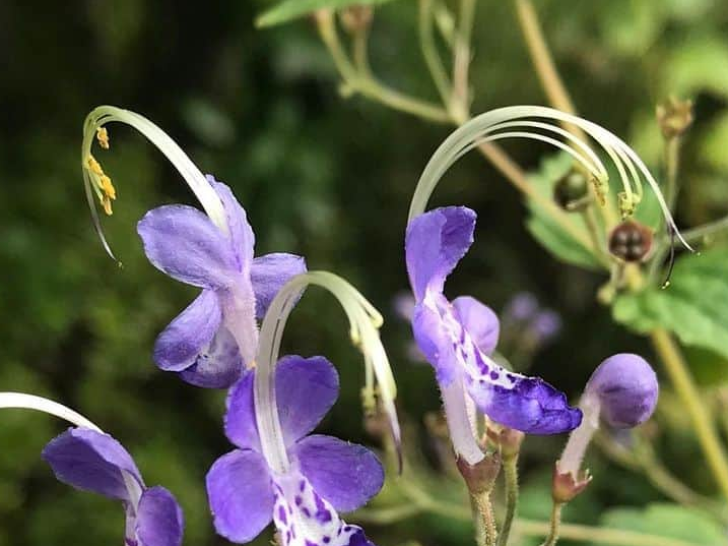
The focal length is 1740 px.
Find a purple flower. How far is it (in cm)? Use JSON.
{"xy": [471, 343], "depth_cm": 13.2}
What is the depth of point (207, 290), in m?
0.133
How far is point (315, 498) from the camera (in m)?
0.124
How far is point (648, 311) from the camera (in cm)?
19.4
